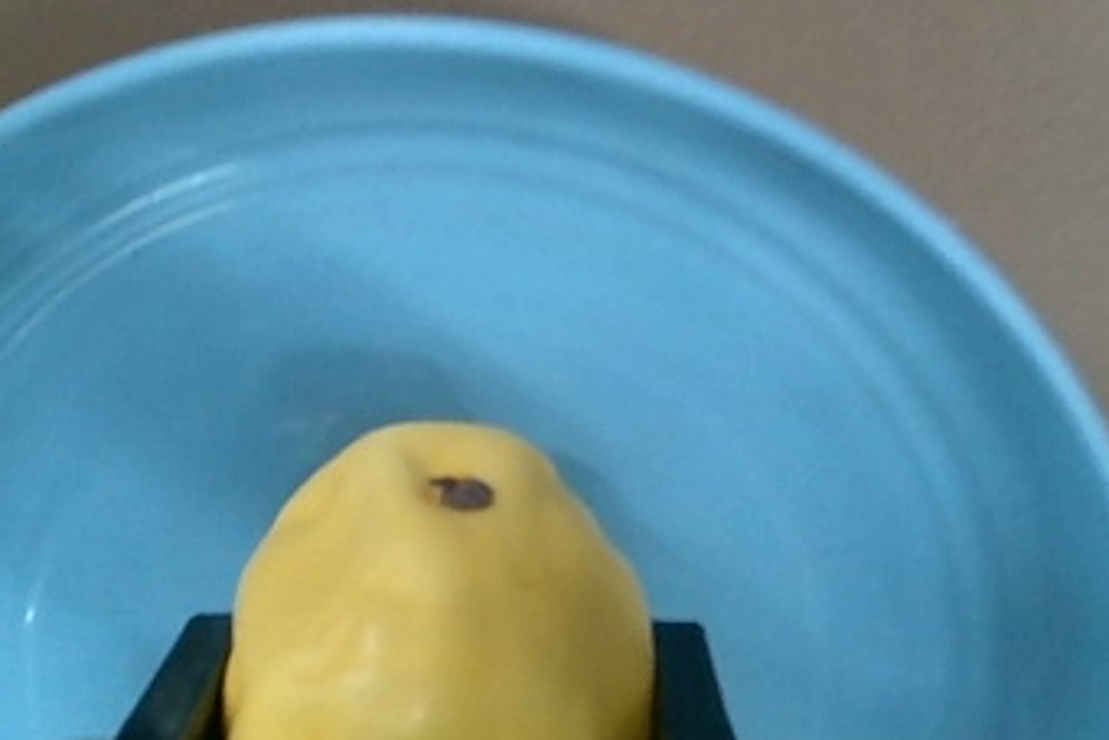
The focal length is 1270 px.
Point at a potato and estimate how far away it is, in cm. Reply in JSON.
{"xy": [441, 695], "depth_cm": 12.9}
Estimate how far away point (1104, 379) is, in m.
0.179
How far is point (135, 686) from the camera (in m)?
0.178
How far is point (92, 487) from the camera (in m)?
0.174
